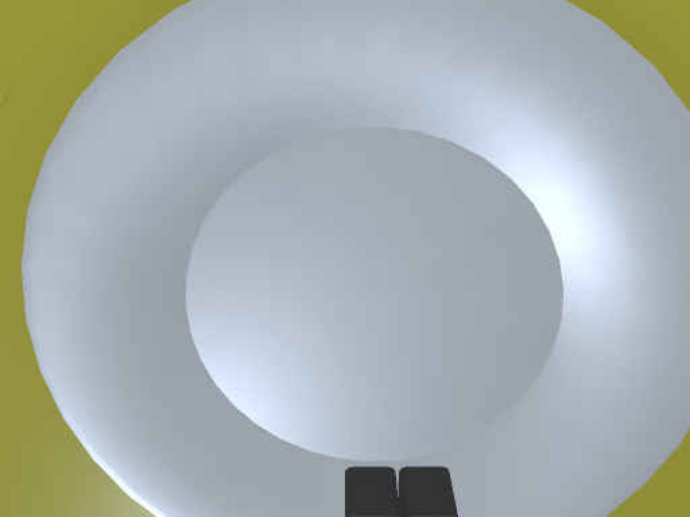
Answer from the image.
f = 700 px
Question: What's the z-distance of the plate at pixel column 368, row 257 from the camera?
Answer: Depth: 19.3 cm.

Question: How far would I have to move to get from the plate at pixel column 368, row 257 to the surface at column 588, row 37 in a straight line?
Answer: approx 7.8 cm

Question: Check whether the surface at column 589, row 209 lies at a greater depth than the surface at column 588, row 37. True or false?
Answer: True

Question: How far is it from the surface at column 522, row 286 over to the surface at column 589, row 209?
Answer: Around 2.9 cm.

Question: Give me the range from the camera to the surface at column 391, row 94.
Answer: 17.1 cm, roughly.

